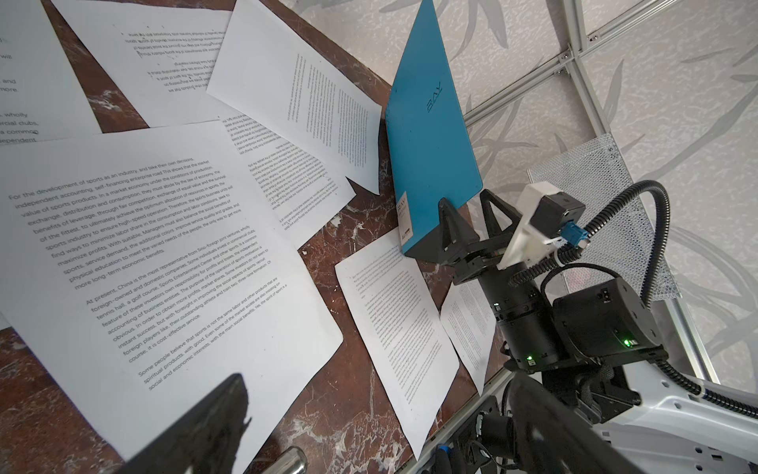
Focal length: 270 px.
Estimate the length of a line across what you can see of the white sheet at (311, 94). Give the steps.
Actual span ≈ 28.9 cm
Opposite edges: (223, 41), (377, 134)
Span in pixels = sqrt((377 - 223)^2 + (134 - 41)^2) = 180 px
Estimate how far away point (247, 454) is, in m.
0.245
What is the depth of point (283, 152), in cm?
37.1
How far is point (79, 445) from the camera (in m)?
0.179
